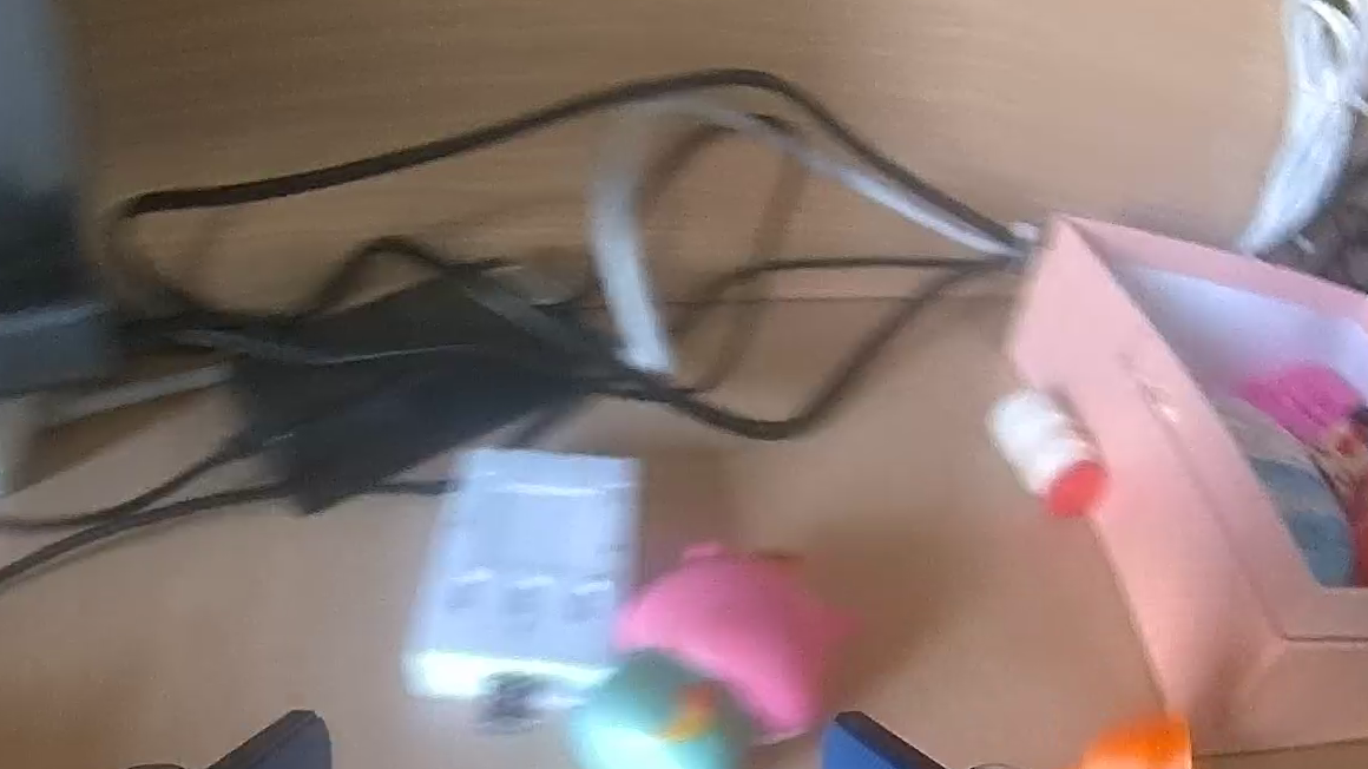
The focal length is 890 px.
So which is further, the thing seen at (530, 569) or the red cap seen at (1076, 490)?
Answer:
The red cap.
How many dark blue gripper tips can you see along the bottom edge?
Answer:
Two
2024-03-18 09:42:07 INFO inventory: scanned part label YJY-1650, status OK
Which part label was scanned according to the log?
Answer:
The scanned part label was YJY-1650.
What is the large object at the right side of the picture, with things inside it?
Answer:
It is an open pink box.
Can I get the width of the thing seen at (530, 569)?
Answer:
Approximately 4.6 centimetres.
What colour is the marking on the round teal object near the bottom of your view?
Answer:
Orange
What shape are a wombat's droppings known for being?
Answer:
Cube-shaped
